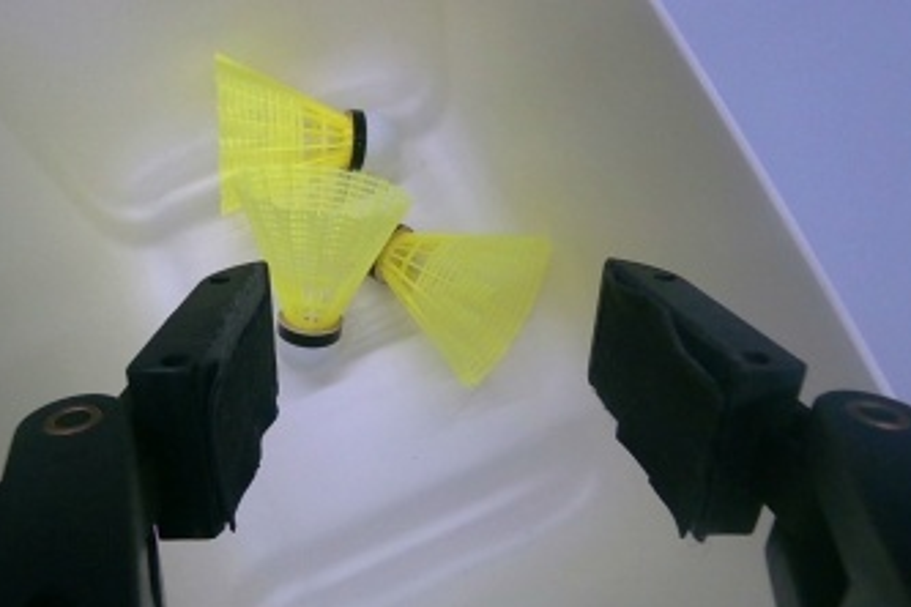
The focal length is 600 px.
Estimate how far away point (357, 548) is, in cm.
24.4
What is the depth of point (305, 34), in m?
0.25
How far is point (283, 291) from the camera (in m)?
0.22
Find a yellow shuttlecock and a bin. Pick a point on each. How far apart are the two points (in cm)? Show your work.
Yellow shuttlecock: at (463, 280), depth ~ 22.6 cm
Bin: at (455, 529), depth ~ 24.5 cm
Gap in the image plane ~ 10.1 cm
Depth gap = 24.5 - 22.6 = 1.9 cm
Straight-line distance = sqrt(gap in the image plane**2 + depth gap**2) = sqrt(10.1**2 + 1.9**2) = 10.3 cm
